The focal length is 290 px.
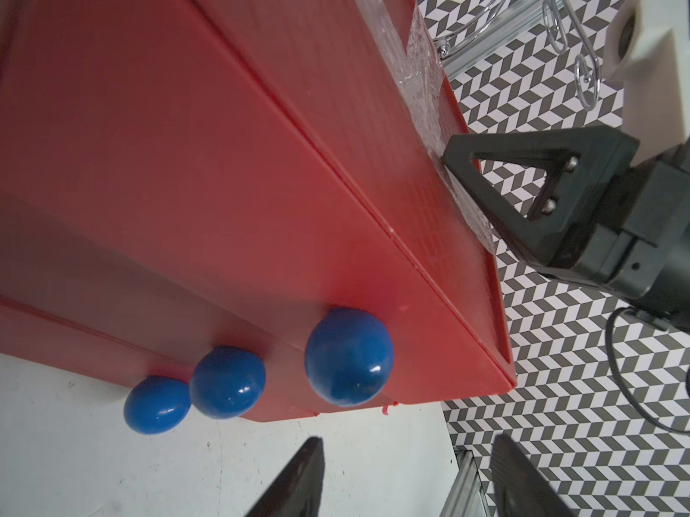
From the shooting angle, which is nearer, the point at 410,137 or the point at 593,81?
the point at 410,137

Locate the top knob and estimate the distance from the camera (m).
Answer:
[349, 356], 0.089 m

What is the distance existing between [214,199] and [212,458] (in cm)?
23.2

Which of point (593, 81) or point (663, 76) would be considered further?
point (593, 81)

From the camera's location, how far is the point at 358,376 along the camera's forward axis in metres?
0.088

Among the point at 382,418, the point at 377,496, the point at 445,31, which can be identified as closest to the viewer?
the point at 377,496

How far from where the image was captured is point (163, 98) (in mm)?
57

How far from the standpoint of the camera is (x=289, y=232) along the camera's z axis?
7.7 cm

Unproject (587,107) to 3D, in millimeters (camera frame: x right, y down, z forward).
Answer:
(406, -238, 441)

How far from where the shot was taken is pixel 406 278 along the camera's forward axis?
0.281 feet

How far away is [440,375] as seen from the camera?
13.4 centimetres

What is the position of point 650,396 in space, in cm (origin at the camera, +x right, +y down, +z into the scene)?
(48.0, 20.2, 37.8)

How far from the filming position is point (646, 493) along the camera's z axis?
1.250ft

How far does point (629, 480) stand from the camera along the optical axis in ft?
1.299

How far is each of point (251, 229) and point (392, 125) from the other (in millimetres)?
60

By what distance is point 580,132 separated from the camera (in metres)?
0.125

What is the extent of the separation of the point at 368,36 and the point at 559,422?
632 mm

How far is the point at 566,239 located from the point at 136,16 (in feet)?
0.499
